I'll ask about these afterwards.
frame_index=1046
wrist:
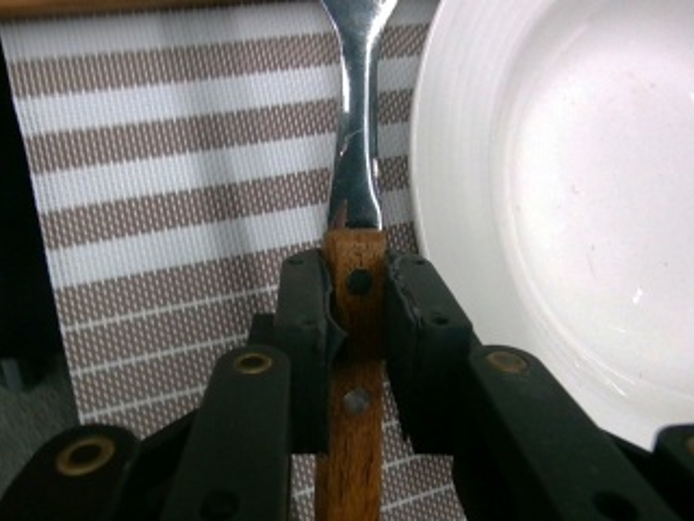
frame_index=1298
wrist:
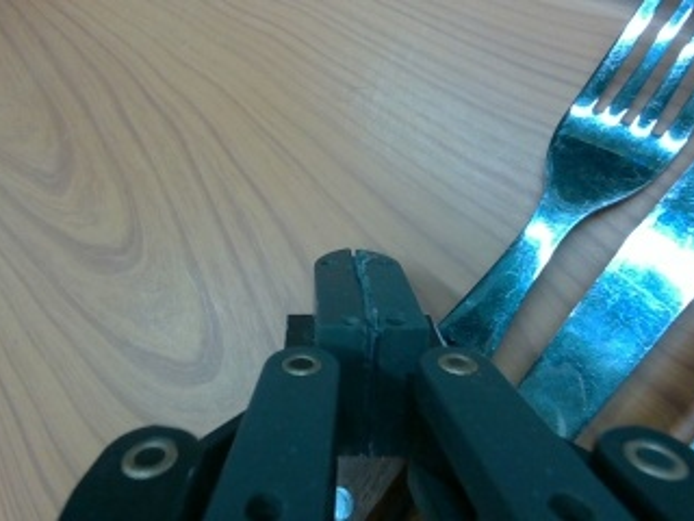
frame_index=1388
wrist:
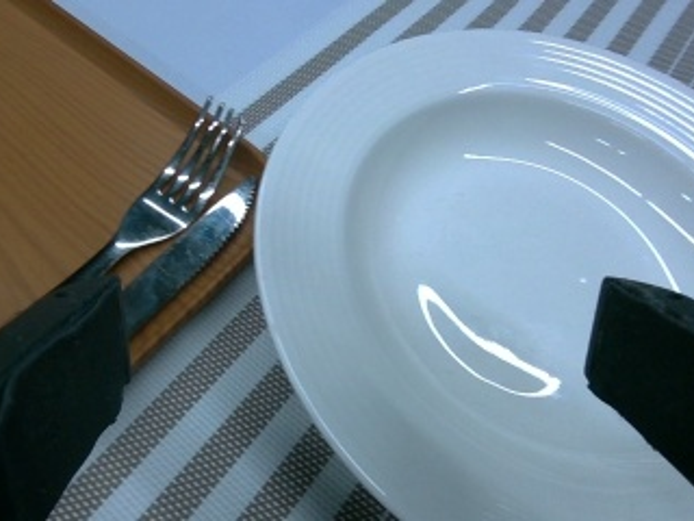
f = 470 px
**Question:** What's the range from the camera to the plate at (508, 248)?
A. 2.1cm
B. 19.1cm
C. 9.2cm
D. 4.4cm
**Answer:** B

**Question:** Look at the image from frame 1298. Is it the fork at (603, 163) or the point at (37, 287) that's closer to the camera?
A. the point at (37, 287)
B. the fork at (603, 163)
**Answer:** B

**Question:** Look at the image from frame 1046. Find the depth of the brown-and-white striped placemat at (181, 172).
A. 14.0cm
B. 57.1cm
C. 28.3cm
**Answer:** A

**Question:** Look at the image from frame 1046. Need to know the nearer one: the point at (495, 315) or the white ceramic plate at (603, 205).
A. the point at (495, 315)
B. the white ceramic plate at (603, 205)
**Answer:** A

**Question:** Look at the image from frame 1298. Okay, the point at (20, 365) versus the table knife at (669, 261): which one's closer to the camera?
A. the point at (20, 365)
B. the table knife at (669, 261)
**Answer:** B

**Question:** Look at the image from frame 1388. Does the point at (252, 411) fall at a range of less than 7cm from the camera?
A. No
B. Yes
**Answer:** A

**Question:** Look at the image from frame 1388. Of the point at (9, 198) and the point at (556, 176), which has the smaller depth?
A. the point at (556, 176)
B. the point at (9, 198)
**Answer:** B

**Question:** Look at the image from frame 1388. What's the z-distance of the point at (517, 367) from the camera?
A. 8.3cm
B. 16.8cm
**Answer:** B

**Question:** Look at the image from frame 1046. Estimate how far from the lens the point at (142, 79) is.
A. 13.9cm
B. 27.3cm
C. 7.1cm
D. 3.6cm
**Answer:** A

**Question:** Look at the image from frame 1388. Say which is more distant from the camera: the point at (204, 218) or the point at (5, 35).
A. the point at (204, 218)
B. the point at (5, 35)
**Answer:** B

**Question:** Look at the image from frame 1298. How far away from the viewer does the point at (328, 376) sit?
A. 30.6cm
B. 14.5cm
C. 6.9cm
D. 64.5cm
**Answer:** C

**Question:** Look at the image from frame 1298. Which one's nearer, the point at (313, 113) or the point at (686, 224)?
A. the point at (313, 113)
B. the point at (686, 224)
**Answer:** B

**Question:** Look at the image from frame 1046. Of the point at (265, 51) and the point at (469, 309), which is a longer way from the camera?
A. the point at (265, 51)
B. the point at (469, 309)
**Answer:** A

